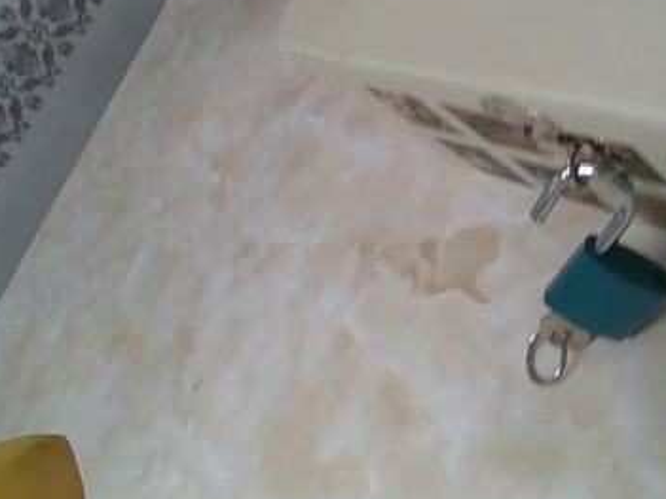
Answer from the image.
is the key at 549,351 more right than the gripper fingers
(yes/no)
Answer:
yes
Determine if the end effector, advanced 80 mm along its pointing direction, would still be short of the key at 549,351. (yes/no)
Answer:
yes
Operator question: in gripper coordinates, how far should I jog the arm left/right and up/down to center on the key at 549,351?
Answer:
29 mm to the right; 63 mm down
